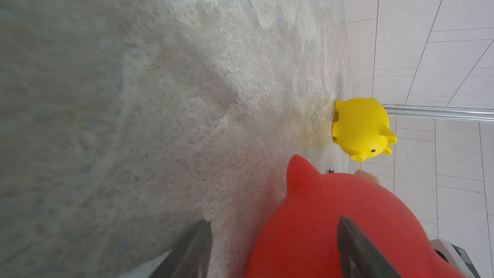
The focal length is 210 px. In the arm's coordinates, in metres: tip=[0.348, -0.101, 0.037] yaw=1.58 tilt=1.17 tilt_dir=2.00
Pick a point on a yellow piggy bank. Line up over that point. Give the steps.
Yellow piggy bank: at (362, 134)
Where the gripper would land: (225, 211)
Gap right in the picture ≈ 0.316 m
Gap up in the picture ≈ -0.016 m (measured in the arm's xy plane; from this camera angle, the point appears above the landing spot)
Picture right, in the arm's axes = (cos(yaw), sin(yaw)) = (cos(1.58), sin(1.58)) = (-0.009, 1.000)
Picture up, in the arm's axes = (-sin(yaw), cos(yaw)) = (-1.000, -0.009)
Move = gap right × picture right + gap up × picture up = 0.316 × (-0.009, 1.000) + (-0.016) × (-1.000, -0.009) = (0.013, 0.316) m
Goal = tip + move = (0.348, -0.101) + (0.013, 0.316) = (0.361, 0.215) m
Distance to move = √(0.013² + 0.316²) = 0.316 m
Already lined up (within 0.02 m)? 0.316 ≥ 0.02, so no
